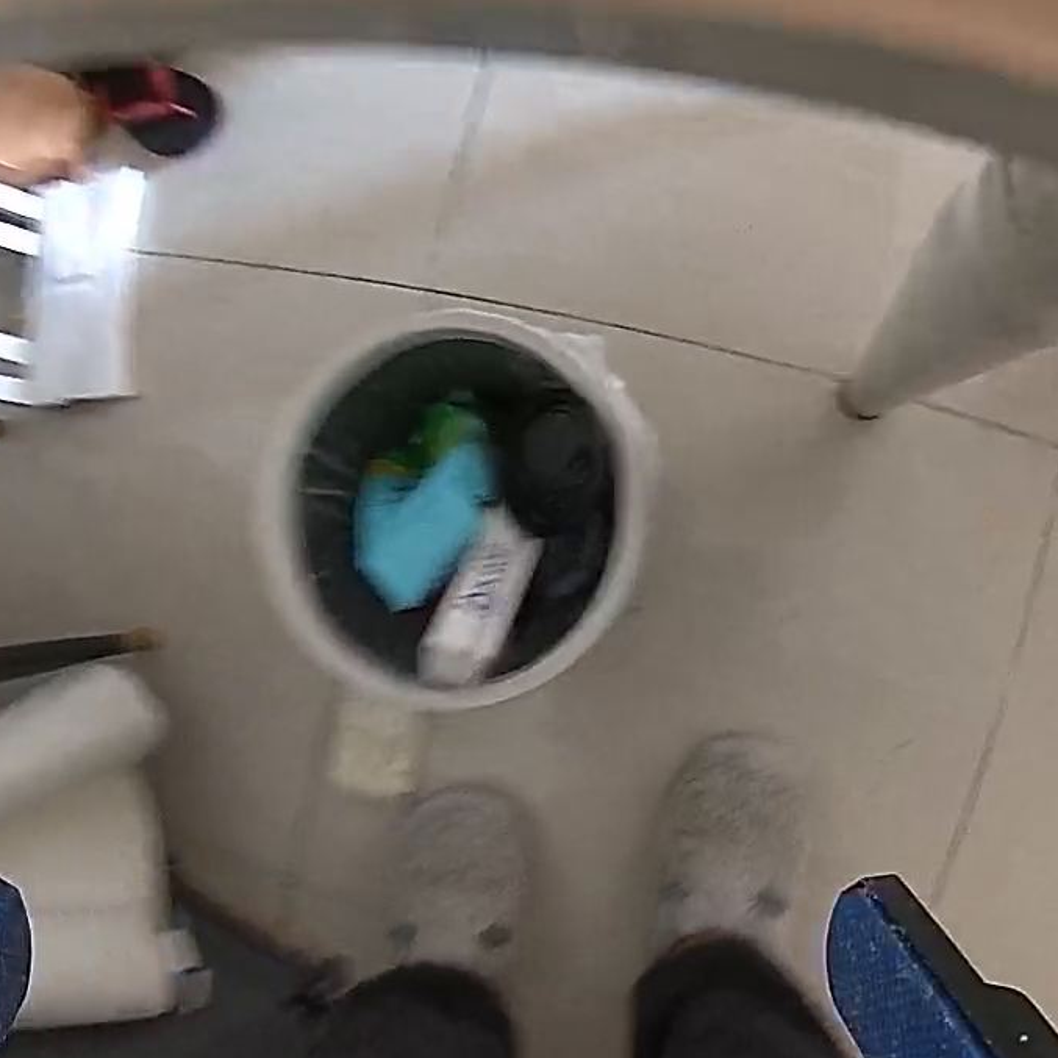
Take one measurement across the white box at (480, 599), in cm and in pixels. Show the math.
Physical size ≈ 11.2 cm
Edges: (442, 687), (515, 523)
Size in pixels = √((515 − 442)² + (687 − 523)²) = 180 px
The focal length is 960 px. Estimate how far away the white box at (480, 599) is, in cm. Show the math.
Distance = focal length × physical size / size in pixels = 960 × 11.2 / 180 = 59.7 cm
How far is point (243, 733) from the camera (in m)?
0.96
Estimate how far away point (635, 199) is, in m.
0.80
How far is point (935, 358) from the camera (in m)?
0.44
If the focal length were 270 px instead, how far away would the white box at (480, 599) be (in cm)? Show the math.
Distance = focal length × physical size / size in pixels = 270 × 11.2 / 180 = 16.8 cm
